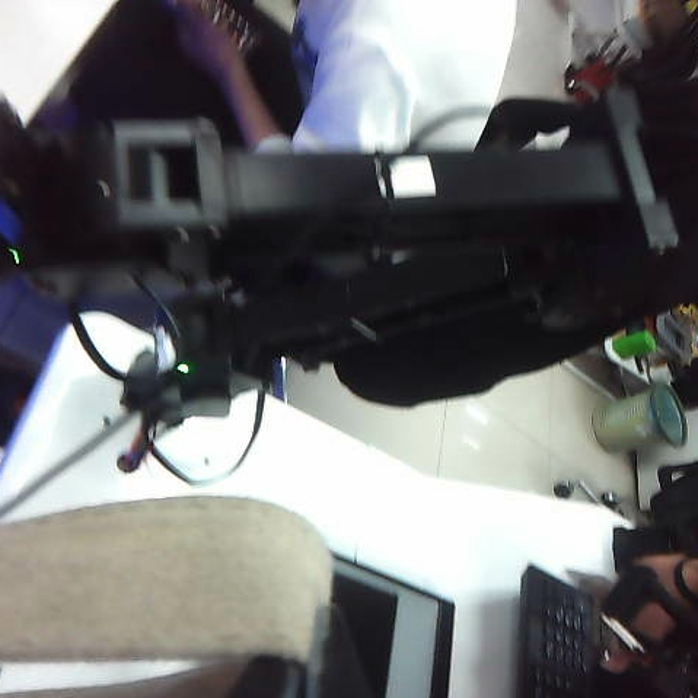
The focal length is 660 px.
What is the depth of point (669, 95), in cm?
111.4
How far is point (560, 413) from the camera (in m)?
2.740
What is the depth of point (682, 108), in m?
1.076
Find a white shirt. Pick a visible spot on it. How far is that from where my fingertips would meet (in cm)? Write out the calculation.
Where the fingertips would meet: pixel (312, 616), depth ~ 9.5 cm
White shirt: pixel (385, 66), depth ~ 72.2 cm
Ahead = object depth - fingertip depth = 72.2 - 9.5 = 62.7 cm
Right of the fingertips ~ 1.9 cm
Down from the fingertips ~ -34.8 cm
Total distance = sqrt(ahead**2 + right**2 + down**2) = sqrt(62.7**2 + 1.9**2 + (-34.8)**2) = 71.7 cm
